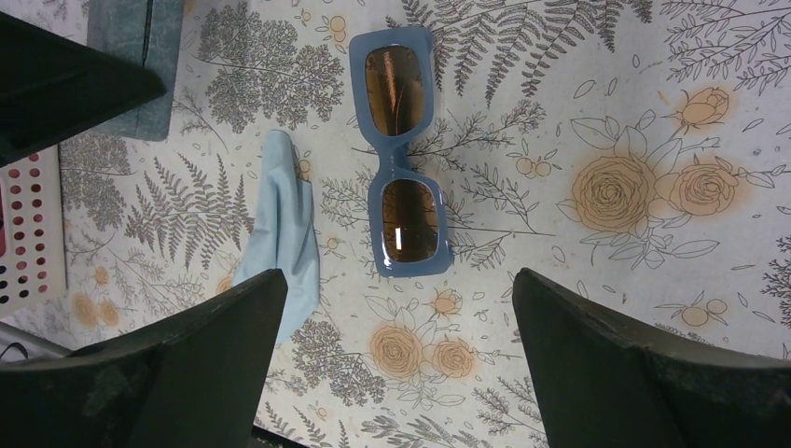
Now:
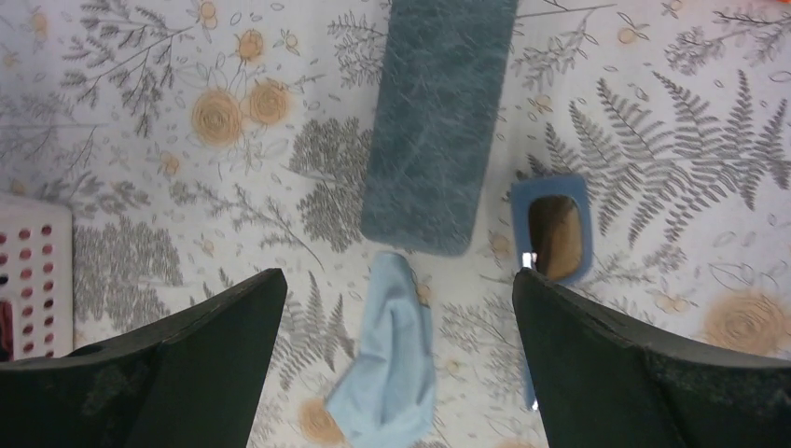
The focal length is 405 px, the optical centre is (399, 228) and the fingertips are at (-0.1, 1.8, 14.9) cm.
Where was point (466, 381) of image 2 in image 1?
[346, 258]
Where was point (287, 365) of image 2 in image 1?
[206, 245]
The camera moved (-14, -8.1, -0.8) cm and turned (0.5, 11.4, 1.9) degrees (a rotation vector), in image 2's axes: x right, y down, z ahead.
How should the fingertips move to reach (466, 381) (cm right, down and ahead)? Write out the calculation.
Match in image 1: (346, 258)
Lens distortion: small
Corrected for the turn = (346, 258) rotated by (-0.5, -11.4, -1.9) degrees = (262, 266)
Parallax in x = 262 − 466 = -204 px
Pixels from centre = 262 − 399 = -137 px
Depth = (focal length × move right − pixels from centre × move ahead) ÷ parallax = (405 × (-14) − (-137) × (-0.8)) ÷ (-204) = (-5670 − 109.6) ÷ (-204) = -5779.6 ÷ (-204) = 28.3 cm
Right of the camera = (x − centre x) × depth ÷ focal length = (466 − 399) × 28.3 ÷ 405 = 4.7 cm
Down from the camera = (y − centre y) × depth ÷ focal length = (381 − 228) × 28.3 ÷ 405 = 10.7 cm
From the fingertips = (right, down, depth) − fingertips = (4.7, 10.7, 28.3) − (-0.1, 1.8, 14.9) = (4.8, 8.9, 13.4) cm
Between the fingers? no
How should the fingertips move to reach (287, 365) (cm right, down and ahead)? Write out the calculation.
Match in image 1: (206, 245)
Lens distortion: small
Corrected for the turn = (206, 245) rotated by (-0.5, -11.4, -1.9) degrees = (96, 260)
Parallax in x = 96 − 287 = -191 px
Pixels from centre = 96 − 399 = -303 px
Depth = (focal length × move right − pixels from centre × move ahead) ÷ parallax = (405 × (-14) − (-303) × (-0.8)) ÷ (-191) = (-5670 − 242.4) ÷ (-191) = -5912.4 ÷ (-191) = 31.0 cm
Right of the camera = (x − centre x) × depth ÷ focal length = (287 − 399) × 31.0 ÷ 405 = -8.6 cm
Down from the camera = (y − centre y) × depth ÷ focal length = (365 − 228) × 31.0 ÷ 405 = 10.5 cm
From the fingertips = (right, down, depth) − fingertips = (-8.6, 10.5, 31.0) − (-0.1, 1.8, 14.9) = (-8.5, 8.7, 16.1) cm
Between the fingers? no
